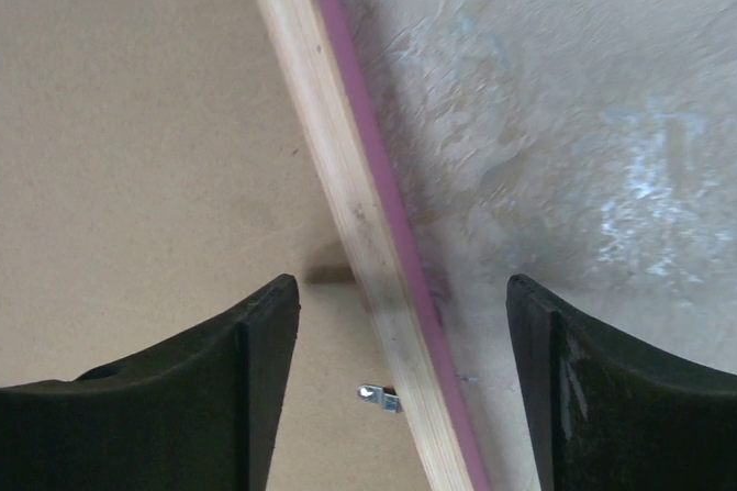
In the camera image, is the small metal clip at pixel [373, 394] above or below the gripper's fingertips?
Below
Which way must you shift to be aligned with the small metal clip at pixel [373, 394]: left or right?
Left
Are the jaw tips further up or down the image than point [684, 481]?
Up
